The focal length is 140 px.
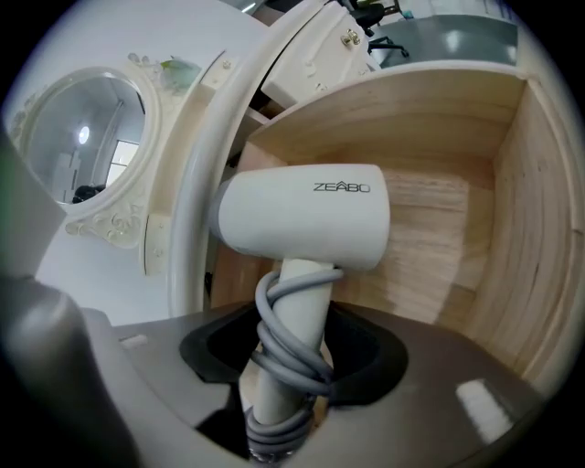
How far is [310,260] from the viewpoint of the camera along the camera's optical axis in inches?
3.26

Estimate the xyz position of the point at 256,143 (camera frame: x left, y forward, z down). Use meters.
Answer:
(0.047, 0.158, -0.115)

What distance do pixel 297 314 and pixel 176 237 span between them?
10.2 centimetres

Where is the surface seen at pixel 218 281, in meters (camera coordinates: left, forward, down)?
(0.095, 0.161, 0.064)

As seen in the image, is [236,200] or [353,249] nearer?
[353,249]

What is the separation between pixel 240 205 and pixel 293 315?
0.256ft

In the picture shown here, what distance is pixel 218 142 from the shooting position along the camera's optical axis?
0.099m

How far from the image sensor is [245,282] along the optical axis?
0.185 meters

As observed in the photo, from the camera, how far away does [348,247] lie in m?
0.071

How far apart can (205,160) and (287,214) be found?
82 millimetres

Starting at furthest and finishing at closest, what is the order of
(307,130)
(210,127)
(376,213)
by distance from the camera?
(307,130) → (210,127) → (376,213)

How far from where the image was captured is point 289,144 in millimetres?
145

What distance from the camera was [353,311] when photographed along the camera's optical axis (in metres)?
0.073

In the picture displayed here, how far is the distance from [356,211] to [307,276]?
4.5 centimetres

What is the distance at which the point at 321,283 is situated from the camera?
0.261 ft

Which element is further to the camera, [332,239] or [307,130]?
[307,130]

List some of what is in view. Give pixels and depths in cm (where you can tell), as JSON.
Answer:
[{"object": "open wooden drawer", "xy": [511, 218]}, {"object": "white hair dryer", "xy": [305, 217], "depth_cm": 7.3}]

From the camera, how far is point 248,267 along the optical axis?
0.184m
